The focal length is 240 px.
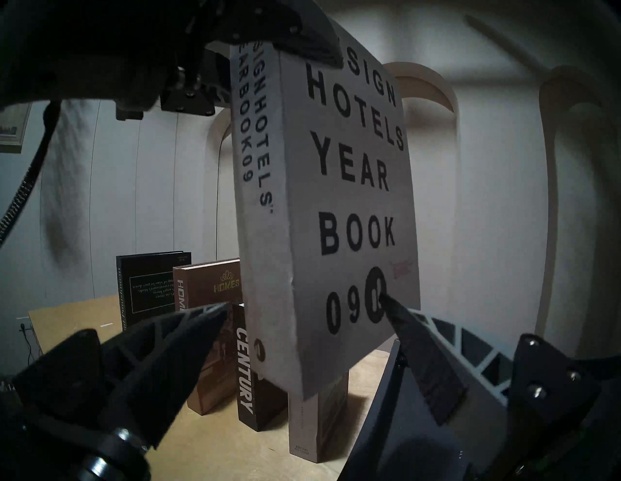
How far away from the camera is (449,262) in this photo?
1.454 metres

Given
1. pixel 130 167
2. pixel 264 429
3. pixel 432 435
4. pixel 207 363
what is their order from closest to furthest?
pixel 432 435 < pixel 264 429 < pixel 207 363 < pixel 130 167

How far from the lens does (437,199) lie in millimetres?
1477

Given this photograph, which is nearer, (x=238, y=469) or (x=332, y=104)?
(x=332, y=104)

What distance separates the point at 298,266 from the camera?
0.105 m

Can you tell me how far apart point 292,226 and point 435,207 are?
1631mm

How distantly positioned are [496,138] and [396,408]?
149.5 cm

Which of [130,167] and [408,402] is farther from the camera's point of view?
[130,167]

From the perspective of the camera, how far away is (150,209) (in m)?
2.100

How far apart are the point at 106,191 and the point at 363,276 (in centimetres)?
235.1

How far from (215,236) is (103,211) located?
3.271 feet

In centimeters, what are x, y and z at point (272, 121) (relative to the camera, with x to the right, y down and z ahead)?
(-1.6, -5.5, 10.5)

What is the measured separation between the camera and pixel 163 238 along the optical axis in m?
2.255

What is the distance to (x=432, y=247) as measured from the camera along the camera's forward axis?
150.1 centimetres

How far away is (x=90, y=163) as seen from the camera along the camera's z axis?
1.568 metres

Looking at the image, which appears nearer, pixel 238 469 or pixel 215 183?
pixel 238 469

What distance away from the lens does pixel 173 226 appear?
7.701 ft

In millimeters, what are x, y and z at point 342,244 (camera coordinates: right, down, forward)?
(19, 2, 128)

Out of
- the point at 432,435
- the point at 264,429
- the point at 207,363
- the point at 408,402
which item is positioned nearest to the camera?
the point at 432,435

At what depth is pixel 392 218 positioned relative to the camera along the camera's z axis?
0.577ft

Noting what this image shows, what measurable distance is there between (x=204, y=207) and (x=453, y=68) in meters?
2.239

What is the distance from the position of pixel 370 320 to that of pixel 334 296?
4.1cm

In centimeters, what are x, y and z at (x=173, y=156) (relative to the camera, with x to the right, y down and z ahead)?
(-136.8, -87.0, 226.9)
